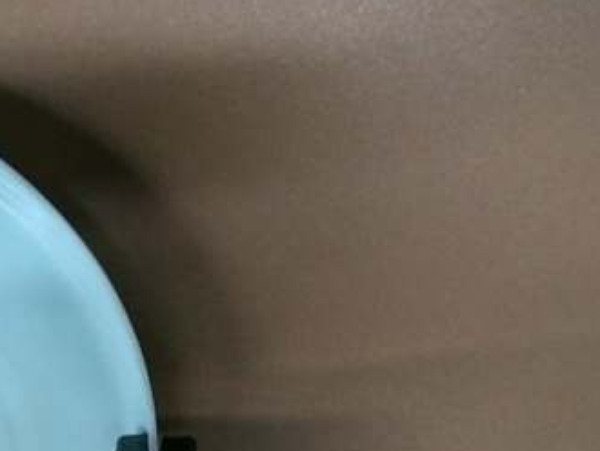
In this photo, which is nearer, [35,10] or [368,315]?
[35,10]

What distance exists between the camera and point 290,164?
0.15 meters

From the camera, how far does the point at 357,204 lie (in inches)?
6.02

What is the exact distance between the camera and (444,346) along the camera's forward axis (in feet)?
0.54

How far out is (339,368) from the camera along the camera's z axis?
161 millimetres

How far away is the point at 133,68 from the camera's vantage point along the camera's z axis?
0.461ft

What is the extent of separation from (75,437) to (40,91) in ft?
0.26

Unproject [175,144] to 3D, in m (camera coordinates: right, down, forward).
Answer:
(-0.026, -0.017, 0.146)

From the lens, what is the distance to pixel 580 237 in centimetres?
16.0

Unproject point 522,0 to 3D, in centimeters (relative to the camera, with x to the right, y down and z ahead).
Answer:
(4.4, -4.5, 14.7)

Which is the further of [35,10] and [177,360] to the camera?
[177,360]

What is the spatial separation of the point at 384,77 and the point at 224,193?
0.133 feet

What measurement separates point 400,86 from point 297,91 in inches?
0.83

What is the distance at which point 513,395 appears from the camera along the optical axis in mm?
168

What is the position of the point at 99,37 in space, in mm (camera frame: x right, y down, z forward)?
(-41, -38, 138)

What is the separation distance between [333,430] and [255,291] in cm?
3.8

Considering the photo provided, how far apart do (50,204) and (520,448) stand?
0.12 m

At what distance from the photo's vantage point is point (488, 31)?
0.483 feet

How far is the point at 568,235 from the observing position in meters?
0.16

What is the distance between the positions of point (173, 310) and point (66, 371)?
0.093ft
